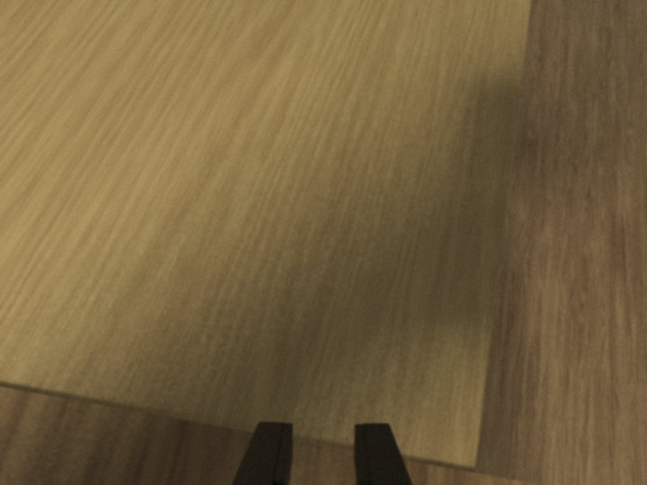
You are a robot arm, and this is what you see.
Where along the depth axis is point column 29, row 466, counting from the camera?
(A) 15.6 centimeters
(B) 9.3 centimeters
A
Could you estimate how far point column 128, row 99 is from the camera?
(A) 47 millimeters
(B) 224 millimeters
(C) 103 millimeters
B
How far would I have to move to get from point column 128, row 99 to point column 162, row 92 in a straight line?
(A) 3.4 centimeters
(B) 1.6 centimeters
B
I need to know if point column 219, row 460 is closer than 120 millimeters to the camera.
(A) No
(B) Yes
A
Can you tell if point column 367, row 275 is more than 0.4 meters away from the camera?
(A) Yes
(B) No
B
